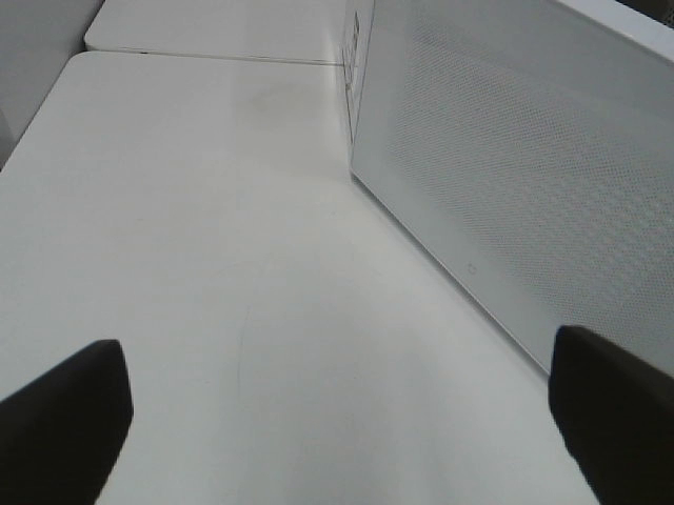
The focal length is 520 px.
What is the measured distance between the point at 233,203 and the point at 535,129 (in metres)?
0.286

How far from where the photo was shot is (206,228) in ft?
1.566

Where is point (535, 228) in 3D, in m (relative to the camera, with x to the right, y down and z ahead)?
(0.138, -0.001, 0.358)

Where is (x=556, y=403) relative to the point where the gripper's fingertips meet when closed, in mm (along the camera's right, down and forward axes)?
(51, 8, -1)

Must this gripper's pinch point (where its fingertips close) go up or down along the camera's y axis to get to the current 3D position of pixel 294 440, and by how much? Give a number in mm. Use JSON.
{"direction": "down", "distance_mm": 110}

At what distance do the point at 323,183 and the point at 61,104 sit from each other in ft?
1.021

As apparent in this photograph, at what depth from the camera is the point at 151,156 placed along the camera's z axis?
0.540 metres

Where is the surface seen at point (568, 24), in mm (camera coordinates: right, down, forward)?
(128, -112, 287)

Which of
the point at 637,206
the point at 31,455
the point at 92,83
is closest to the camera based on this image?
the point at 31,455

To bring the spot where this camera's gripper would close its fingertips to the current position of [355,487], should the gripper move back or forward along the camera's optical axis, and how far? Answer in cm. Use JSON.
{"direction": "forward", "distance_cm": 21.2}

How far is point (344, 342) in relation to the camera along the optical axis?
40.7cm

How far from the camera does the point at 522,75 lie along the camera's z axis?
1.057 feet

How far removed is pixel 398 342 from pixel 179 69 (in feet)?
1.482

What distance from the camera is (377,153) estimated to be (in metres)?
0.480

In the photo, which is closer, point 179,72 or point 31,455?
point 31,455

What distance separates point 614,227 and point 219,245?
310mm

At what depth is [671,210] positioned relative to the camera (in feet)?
0.907

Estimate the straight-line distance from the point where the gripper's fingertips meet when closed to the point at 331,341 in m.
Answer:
0.291

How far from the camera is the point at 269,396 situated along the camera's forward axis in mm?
371

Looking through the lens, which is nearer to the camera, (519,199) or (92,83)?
(519,199)

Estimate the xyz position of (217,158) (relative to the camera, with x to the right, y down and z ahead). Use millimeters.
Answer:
(-124, -75, 547)

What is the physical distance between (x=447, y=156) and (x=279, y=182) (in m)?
0.191

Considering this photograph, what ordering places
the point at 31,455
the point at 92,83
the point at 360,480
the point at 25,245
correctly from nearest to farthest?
the point at 31,455, the point at 360,480, the point at 25,245, the point at 92,83

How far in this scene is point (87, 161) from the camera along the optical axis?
1.723 ft

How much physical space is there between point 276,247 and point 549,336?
9.24 inches

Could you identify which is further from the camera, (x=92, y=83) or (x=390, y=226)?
(x=92, y=83)

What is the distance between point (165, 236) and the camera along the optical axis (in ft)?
1.531
